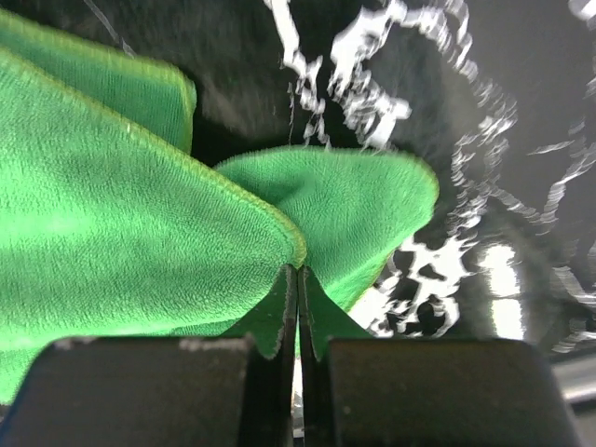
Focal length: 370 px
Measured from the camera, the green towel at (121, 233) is 13.7 cm away.
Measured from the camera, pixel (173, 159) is 13.6 cm away.
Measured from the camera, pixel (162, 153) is 13.5 cm away.
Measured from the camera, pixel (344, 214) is 14.5 cm away.
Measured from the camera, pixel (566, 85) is 14.9 cm away.
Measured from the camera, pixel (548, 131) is 15.8 cm away.
